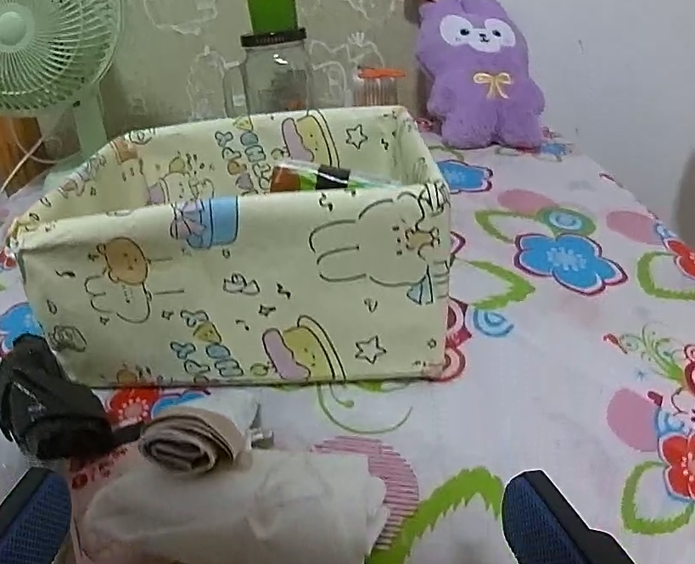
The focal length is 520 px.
For the rolled beige cloth at (196,439) and the black plastic bag roll at (43,405), which is farther from the camera?
It would be the black plastic bag roll.
What's the depth of the pale-yellow cartoon fabric box at (238,287) in this frame?
Its depth is about 21.6 centimetres.
How far apart, point to point, are the purple plush at (480,75) and the white cloth at (238,524)?
Estimated: 53.5 centimetres.
How much farther from the viewer is the purple plush at (480,75) than the floral tablecloth at (586,354)?
That's about 27.9 centimetres.
Is it the case that point (485,440) lies farther from the camera than the white cloth at (238,524)?
Yes
Measure how far the floral tablecloth at (586,354) and the rolled beige cloth at (196,439) are from each other.
20.8 centimetres or so.
How much distance lies between the black plastic bag roll at (43,405) and the pale-yellow cartoon fabric box at (238,287), point to point?
They're about 9.5 centimetres apart.
